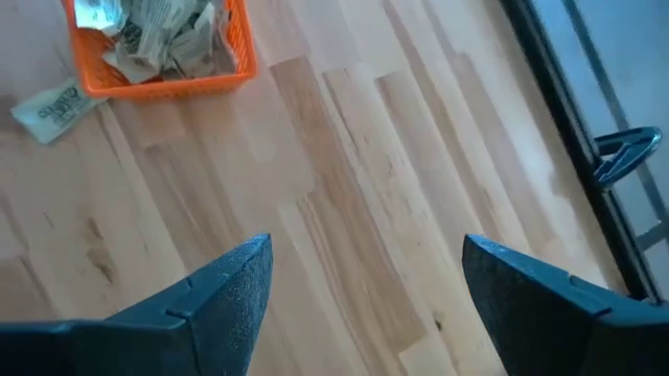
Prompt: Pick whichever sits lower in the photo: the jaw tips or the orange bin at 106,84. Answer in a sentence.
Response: The jaw tips are lower in the photo.

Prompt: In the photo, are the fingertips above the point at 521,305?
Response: Yes.

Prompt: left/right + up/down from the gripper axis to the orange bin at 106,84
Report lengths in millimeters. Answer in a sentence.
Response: It's 177 mm left and 42 mm up in the gripper's frame.

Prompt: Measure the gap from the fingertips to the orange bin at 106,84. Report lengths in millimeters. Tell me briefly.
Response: Close to 239 mm.

